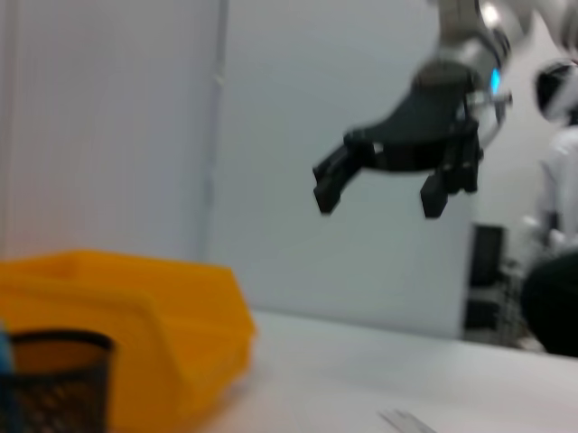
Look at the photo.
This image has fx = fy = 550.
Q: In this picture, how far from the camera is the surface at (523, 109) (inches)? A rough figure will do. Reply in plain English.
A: 107 in, roughly.
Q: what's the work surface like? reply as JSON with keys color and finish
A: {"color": "white", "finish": "plain"}
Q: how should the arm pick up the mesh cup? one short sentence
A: Grip it gently by the rim or sides and keep it upright so nothing in it spills.
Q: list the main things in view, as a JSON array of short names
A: ["orange-yellow bin", "black mesh cup", "robot arm with two-finger gripper", "small grey flat item on the table", "pale panels"]
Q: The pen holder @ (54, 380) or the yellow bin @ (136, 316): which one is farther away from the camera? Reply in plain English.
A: Farther: the yellow bin
